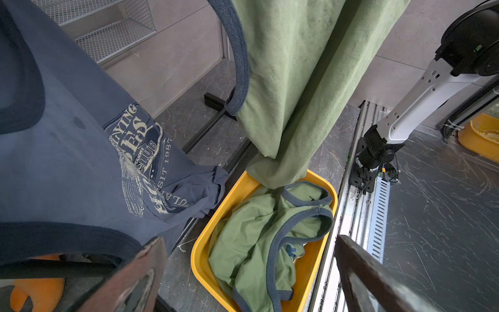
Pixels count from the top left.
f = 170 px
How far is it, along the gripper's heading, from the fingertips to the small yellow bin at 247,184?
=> Roughly 355 millimetres.
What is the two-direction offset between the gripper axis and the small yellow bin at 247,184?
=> Left 6 millimetres and down 233 millimetres.
